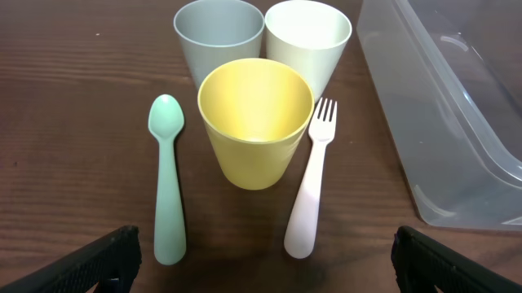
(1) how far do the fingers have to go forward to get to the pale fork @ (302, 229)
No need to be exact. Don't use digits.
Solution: Eight centimetres
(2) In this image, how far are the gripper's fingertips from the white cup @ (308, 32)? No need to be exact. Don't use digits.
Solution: Twenty-three centimetres
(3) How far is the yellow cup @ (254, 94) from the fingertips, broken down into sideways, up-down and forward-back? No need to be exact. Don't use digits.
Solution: Left by one centimetre / up by two centimetres / forward by thirteen centimetres
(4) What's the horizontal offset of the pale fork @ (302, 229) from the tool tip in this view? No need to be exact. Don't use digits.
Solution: Right by three centimetres
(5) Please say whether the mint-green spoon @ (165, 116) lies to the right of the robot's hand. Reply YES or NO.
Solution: NO
